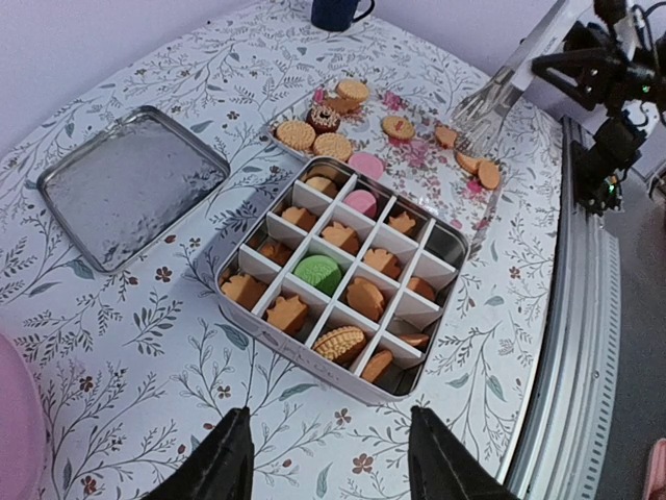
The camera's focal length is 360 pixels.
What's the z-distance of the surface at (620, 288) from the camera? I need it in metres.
0.43 metres
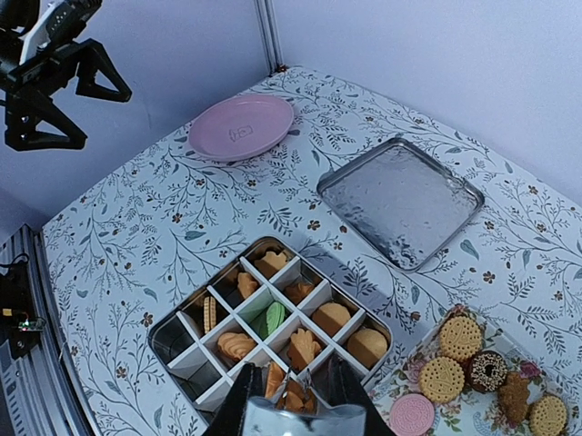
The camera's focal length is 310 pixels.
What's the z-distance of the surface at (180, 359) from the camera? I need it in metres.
0.26 metres
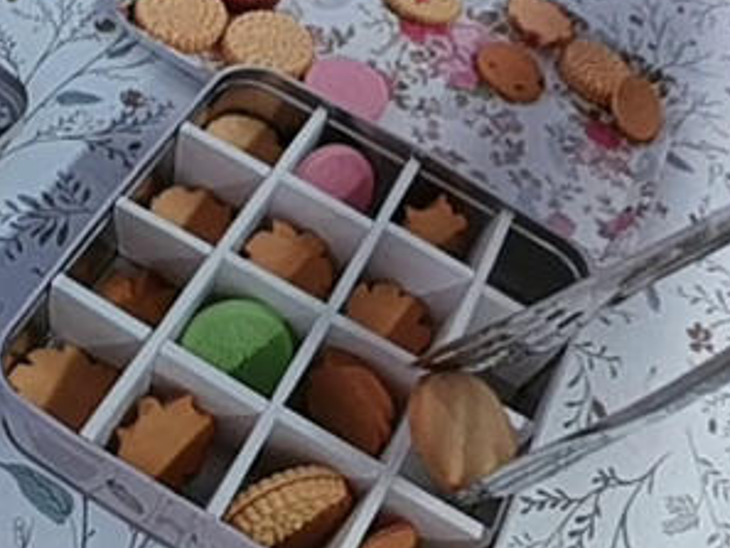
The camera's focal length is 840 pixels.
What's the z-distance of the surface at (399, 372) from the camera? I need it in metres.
0.30 metres
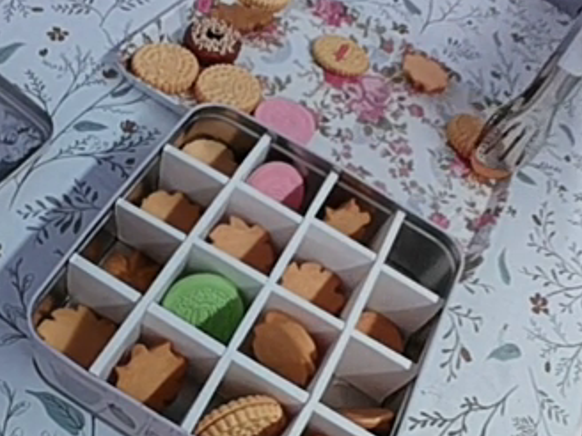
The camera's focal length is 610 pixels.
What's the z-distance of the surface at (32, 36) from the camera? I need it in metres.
0.42 metres
